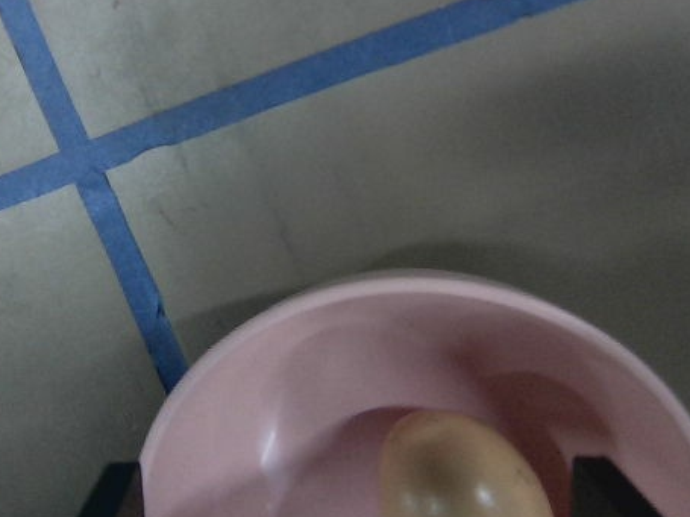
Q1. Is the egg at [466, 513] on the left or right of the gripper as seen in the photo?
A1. I'd say right.

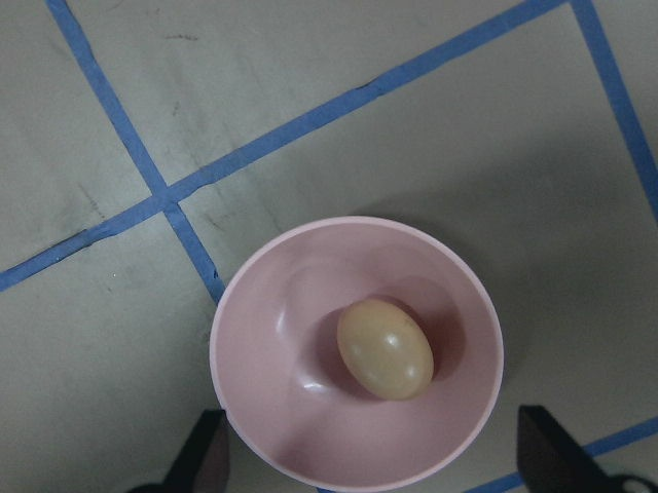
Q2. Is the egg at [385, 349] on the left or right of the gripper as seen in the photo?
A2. I'd say right.

